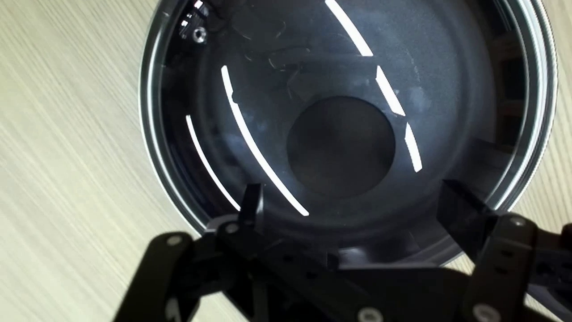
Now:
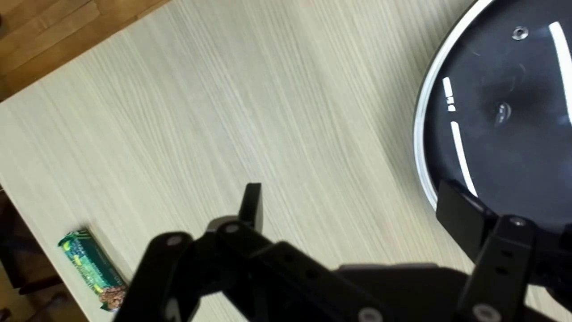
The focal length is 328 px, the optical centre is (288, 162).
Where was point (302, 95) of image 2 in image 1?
[67, 114]
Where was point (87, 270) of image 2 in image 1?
out of view
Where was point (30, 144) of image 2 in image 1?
out of view
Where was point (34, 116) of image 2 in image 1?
out of view
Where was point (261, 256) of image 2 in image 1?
on the gripper
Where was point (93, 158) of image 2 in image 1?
out of view
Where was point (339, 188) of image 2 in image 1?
[139, 210]
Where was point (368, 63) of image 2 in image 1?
[124, 71]
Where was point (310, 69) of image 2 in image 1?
[66, 84]
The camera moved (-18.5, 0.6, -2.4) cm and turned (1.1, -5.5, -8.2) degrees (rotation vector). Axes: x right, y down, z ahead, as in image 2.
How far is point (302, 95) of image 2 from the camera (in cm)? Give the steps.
In image 1: (67, 114)
Lens distortion: small
With the camera's turn undone = (67, 114) rotated by (-1.1, 5.5, 8.2) degrees = (119, 96)
Parallax in x = 119 - 302 = -183 px
Pixels from centre = 119 - 288 = -169 px
Depth = (focal length * move right - pixels from centre * move ahead) / parallax = (328 * (-18.5) - (-169) * (-2.4)) / (-183) = (-6068 - 405.6) / (-183) = -6473.6 / (-183) = 35.4 cm
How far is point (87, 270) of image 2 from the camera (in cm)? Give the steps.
In image 1: out of view, so can't triangulate
Estimated depth ~ 47.2 cm
